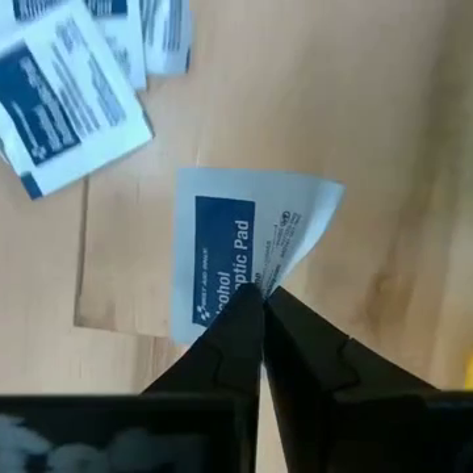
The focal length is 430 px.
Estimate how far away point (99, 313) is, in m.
0.17
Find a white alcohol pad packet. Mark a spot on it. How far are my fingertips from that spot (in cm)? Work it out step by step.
Where the fingertips would meet: pixel (269, 308), depth ≈ 10.9 cm
White alcohol pad packet: pixel (42, 83), depth ≈ 14.3 cm
Forward = object depth - fingertip depth = 14.3 - 10.9 = 3.4 cm
Right of the fingertips ≈ -7.3 cm
Down from the fingertips ≈ -7.0 cm
Total distance = √(forward² + right² + down²) = √(3.4² + (-7.3)² + (-7.0)²) = 10.7 cm
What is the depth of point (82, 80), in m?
0.14
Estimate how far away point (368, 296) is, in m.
0.17
